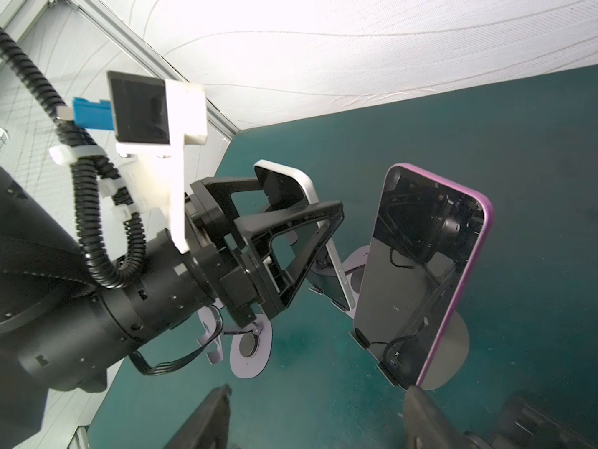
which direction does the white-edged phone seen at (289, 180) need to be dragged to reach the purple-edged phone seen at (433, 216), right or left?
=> Right.
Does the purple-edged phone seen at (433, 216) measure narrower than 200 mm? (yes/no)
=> Yes.
